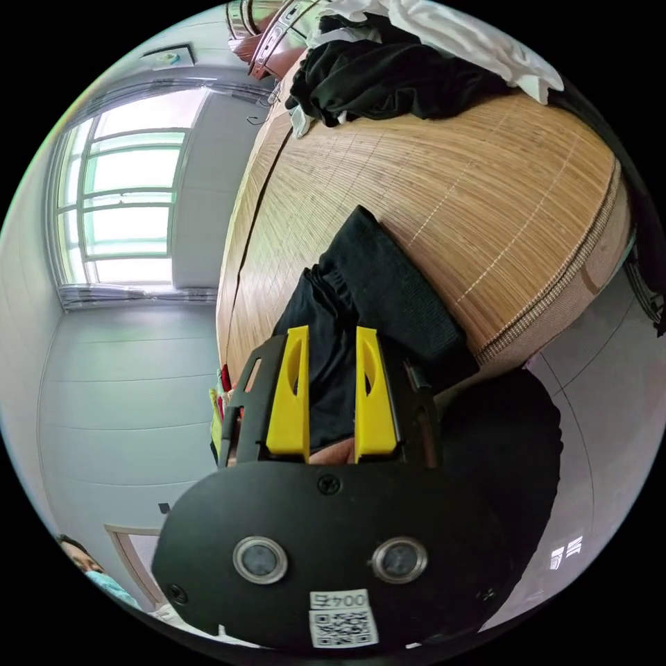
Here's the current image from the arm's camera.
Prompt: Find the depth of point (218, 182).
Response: 145.2 centimeters

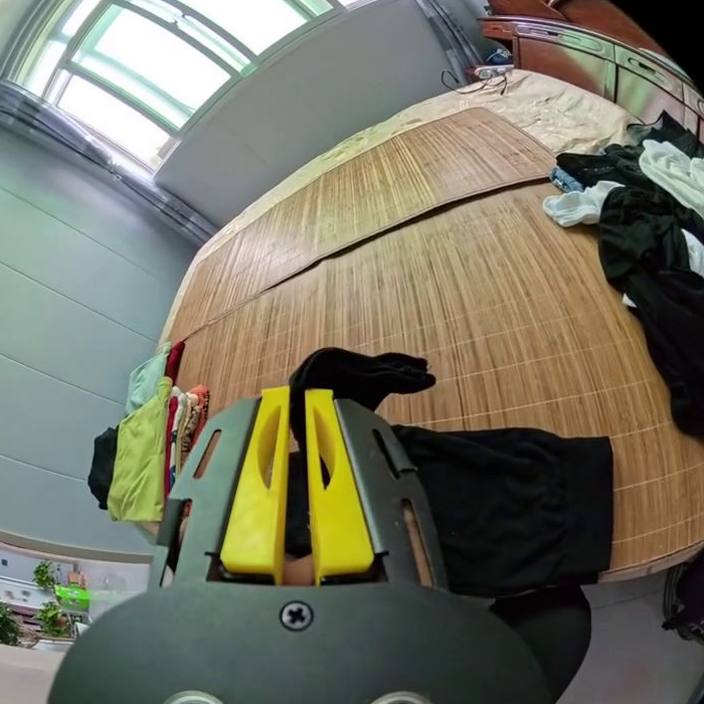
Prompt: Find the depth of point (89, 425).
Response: 144.3 centimeters

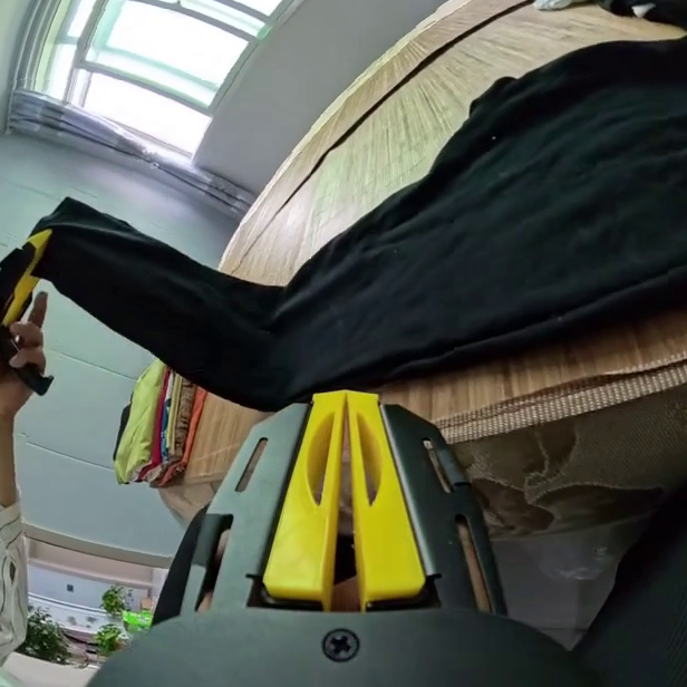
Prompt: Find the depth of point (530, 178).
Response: 19.0 centimeters

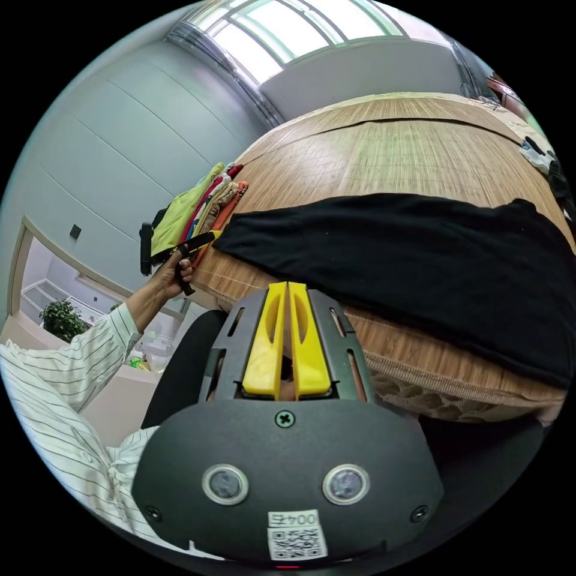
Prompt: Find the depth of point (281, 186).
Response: 51.5 centimeters

